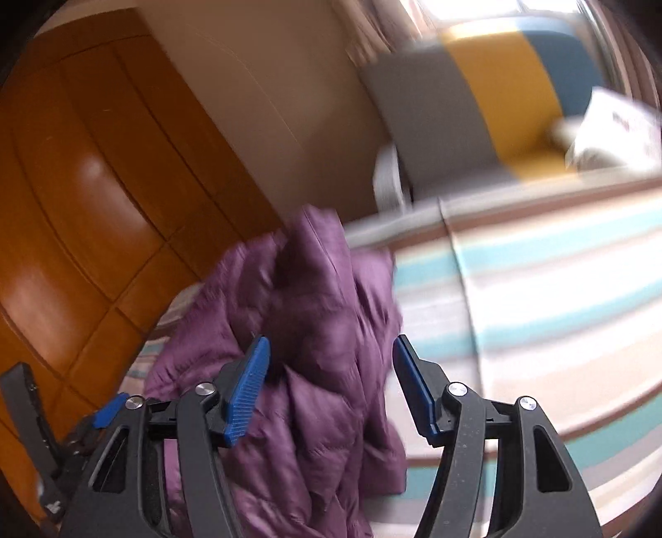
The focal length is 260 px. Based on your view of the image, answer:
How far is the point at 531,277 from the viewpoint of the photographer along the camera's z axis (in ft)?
0.570

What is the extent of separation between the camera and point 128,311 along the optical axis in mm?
809

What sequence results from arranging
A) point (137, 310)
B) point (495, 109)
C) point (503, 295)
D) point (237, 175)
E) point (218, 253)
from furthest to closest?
point (237, 175)
point (218, 253)
point (137, 310)
point (495, 109)
point (503, 295)

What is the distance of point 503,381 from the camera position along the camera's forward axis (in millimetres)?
135

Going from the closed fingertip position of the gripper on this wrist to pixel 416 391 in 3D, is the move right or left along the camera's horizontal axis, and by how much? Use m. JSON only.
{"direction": "right", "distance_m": 0.029}

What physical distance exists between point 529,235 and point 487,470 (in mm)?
219

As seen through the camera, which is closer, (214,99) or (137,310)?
(137,310)

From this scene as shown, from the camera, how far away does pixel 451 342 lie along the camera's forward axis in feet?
0.596

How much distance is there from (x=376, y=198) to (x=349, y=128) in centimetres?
78.7

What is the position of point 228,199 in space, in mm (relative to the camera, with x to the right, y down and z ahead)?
(-610, -466, 1390)

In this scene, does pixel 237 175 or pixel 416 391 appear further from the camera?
pixel 237 175

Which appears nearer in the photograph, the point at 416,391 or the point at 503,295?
the point at 416,391

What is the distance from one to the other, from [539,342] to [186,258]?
130.6 cm

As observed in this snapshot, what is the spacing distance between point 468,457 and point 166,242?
4.242 feet

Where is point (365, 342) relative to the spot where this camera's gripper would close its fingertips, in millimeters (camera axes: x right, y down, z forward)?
(22, 5, 30)

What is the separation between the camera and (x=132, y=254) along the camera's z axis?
868mm

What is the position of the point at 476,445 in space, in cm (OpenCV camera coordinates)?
(3.7, 4.3, 4.7)

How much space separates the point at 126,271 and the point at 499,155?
1.519m

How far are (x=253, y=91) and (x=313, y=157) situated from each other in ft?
1.730

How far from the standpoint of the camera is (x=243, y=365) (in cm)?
8.8

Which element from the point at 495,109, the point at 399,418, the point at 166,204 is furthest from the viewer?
the point at 166,204

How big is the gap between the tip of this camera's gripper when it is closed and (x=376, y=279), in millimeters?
80

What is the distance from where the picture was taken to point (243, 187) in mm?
1519

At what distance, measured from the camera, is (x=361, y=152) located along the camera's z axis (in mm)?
1178

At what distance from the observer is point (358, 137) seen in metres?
1.129

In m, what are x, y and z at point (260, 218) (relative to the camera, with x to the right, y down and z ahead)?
(-0.458, -0.392, 1.610)

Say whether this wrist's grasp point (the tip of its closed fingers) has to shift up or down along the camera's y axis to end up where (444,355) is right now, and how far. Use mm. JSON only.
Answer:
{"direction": "down", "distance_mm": 23}
